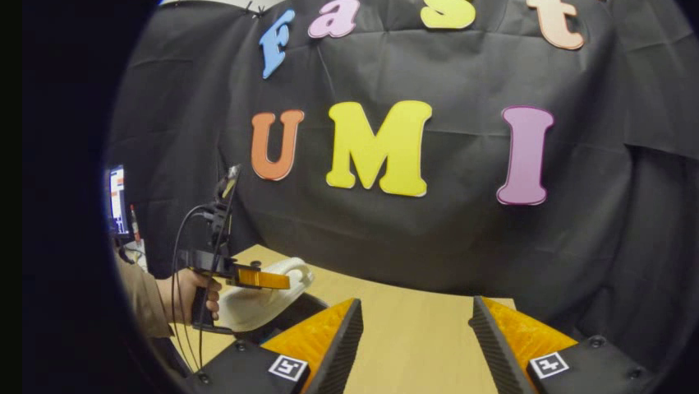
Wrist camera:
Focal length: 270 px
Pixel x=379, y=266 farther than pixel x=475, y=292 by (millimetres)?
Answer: Approximately 150 mm
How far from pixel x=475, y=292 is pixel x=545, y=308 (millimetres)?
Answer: Approximately 267 mm
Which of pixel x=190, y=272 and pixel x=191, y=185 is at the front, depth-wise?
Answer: Pixel x=190, y=272
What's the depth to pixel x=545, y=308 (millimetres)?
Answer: Approximately 652 mm
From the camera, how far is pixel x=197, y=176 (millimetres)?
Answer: Approximately 1266 mm
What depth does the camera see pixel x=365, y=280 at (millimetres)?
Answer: Approximately 948 mm
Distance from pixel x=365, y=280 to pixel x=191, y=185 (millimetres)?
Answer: Approximately 1040 mm
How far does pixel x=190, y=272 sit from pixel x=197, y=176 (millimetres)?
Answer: Approximately 1065 mm
